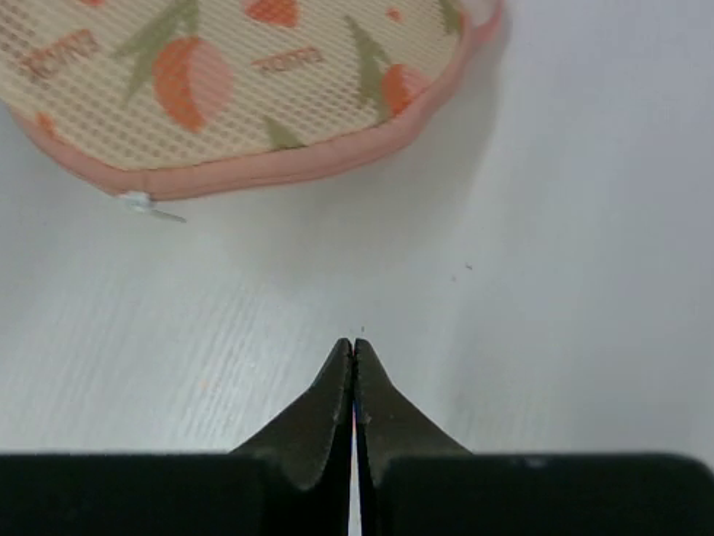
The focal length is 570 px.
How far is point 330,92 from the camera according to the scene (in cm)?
19.0

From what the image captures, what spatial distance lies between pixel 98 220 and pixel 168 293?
51mm

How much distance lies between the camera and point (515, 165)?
0.26 m

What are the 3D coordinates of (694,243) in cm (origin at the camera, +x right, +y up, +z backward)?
(14.4, 1.0, -24.1)

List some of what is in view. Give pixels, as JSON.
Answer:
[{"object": "bag", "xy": [214, 41]}]

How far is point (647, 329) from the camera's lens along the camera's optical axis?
9.27 inches

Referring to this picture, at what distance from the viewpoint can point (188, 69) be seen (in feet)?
0.57

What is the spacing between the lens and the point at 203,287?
0.840 feet

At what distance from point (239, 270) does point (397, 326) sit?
75 millimetres

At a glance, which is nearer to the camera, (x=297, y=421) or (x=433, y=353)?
(x=297, y=421)

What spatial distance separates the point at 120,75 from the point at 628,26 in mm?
225

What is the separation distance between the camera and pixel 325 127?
0.18 meters

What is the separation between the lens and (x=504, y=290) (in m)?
0.24

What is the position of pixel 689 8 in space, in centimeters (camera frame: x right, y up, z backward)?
(15.4, 12.1, -26.2)

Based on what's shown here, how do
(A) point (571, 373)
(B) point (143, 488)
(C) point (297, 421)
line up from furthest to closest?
(A) point (571, 373)
(C) point (297, 421)
(B) point (143, 488)

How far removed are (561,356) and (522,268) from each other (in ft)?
0.13

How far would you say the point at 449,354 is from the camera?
241mm

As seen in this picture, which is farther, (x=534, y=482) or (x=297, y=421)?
(x=297, y=421)
